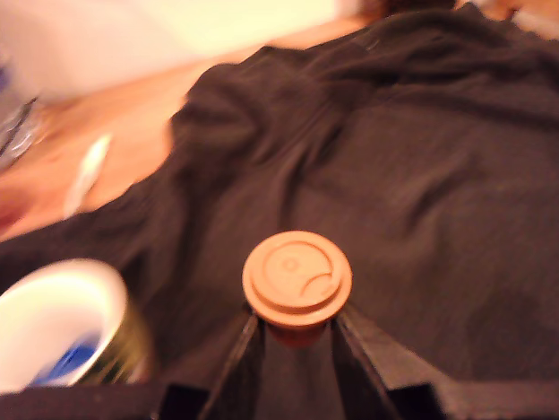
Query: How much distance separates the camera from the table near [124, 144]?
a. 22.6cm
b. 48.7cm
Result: b
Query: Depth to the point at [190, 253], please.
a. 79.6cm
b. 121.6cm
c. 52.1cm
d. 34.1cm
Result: d
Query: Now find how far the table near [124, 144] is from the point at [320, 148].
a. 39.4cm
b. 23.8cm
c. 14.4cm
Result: b
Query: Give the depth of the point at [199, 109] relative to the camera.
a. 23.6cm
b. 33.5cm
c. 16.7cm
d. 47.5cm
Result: d
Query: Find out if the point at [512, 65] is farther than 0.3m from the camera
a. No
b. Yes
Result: b
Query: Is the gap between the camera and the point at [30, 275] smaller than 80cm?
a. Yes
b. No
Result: a
